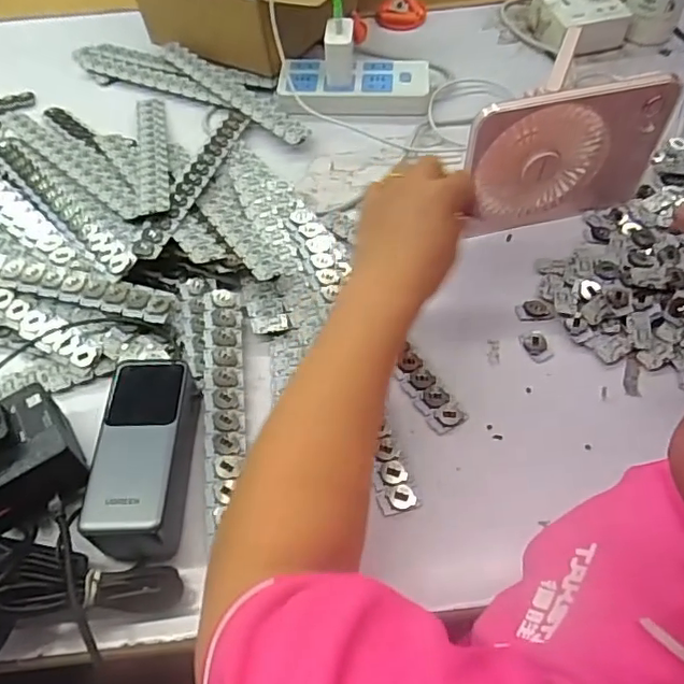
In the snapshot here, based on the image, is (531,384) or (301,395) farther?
(531,384)

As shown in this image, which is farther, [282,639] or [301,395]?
[301,395]

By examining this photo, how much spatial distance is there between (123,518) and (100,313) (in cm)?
18.2

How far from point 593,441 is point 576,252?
0.588ft

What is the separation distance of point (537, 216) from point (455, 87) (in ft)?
0.701

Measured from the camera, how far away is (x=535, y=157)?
499mm

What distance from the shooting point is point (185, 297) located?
512 mm

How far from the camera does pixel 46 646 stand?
381 mm

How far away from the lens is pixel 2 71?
734mm

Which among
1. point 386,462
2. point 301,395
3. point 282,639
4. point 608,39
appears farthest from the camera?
point 608,39

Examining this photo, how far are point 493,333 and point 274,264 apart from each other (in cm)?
19.2

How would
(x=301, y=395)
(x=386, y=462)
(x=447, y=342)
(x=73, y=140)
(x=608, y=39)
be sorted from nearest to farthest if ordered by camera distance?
(x=301, y=395) < (x=386, y=462) < (x=447, y=342) < (x=73, y=140) < (x=608, y=39)

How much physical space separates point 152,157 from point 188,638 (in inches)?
17.56

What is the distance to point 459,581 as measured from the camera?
0.387m

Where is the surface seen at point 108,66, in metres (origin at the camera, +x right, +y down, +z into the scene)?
(-0.282, -0.332, 0.723)

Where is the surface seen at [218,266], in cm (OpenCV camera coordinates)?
(-10.4, -6.4, 50.5)

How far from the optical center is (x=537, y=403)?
0.466 metres

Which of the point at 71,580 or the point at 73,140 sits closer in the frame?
the point at 71,580

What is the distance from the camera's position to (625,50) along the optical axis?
2.300 ft

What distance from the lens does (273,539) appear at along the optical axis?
29.9 cm

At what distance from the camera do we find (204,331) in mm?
487

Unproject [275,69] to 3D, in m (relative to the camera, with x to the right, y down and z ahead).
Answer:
(-0.074, -0.305, 0.673)

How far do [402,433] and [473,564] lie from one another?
102 millimetres
